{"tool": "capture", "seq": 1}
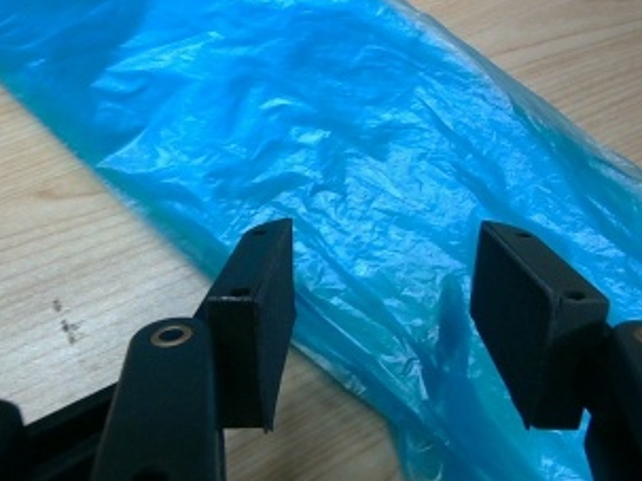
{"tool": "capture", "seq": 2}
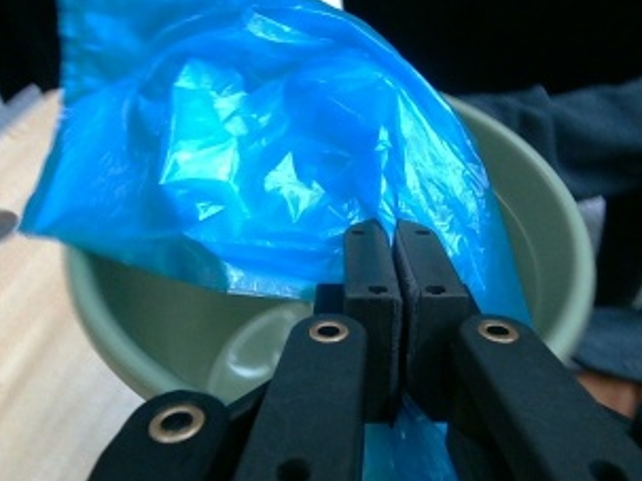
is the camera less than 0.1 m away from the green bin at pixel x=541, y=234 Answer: No
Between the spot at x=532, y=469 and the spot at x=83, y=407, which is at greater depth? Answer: spot at x=83, y=407
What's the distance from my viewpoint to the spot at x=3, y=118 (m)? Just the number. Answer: 1.604
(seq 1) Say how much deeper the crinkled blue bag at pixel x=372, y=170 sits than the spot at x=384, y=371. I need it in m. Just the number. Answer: 0.024
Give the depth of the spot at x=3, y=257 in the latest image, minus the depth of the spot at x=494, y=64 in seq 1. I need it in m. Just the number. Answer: 0.265
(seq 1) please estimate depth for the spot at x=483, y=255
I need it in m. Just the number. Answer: 0.096
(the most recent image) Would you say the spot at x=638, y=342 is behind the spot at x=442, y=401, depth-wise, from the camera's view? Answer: Yes
